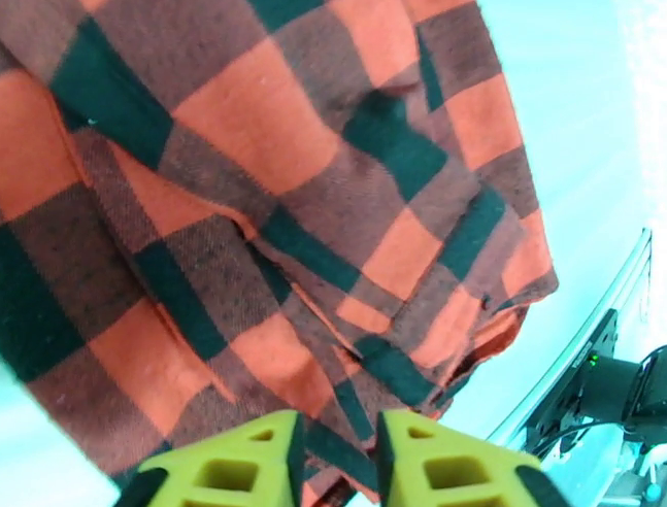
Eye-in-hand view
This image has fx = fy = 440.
**Give the depth of point [251, 108] relative to the camera. Give it in cm. Format: JSON**
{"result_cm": 11.7}

**Between point [656, 122] and point [468, 183], what's the distance? Give it in cm. Format: JSON**
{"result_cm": 51.8}

**point [634, 191] or point [215, 414] nearer to camera
Format: JSON**
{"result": "point [215, 414]"}

**Please report the distance between the lens and point [401, 357]. Give it in cm. Format: JSON**
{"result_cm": 16.5}

**Which one is farther, camera-wise: point [656, 122] or point [468, 183]? Format: JSON**
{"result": "point [656, 122]"}

